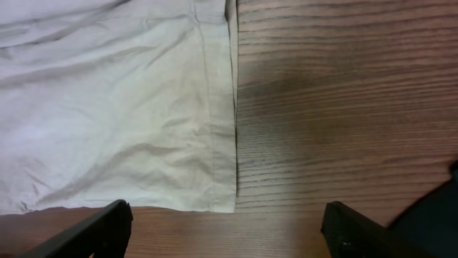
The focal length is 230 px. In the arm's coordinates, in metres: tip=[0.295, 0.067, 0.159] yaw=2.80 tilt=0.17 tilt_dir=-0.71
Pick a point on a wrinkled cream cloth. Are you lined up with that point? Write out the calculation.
Wrinkled cream cloth: pixel (117, 90)
Going straight down, the gripper lands at: (252, 105)
Offset right in the picture ≈ -0.158 m
Offset up in the picture ≈ 0.010 m
Picture right, in the arm's axes = (cos(yaw), sin(yaw)) = (cos(2.80), sin(2.80)) = (-0.942, 0.335)
Picture up, in the arm's axes = (-sin(yaw), cos(yaw)) = (-0.335, -0.942)
Move = offset right · picture right + offset up · picture up = -0.158 · (-0.942, 0.335) + 0.010 · (-0.335, -0.942) = (0.145, -0.062) m
New position = tip + move = (0.295, 0.067) + (0.145, -0.062) = (0.440, 0.005) m
Distance to move = √(0.145² + (-0.062)²) = 0.158 m
Lined up (within 0.02 m)? 0.158 ≥ 0.02, so no
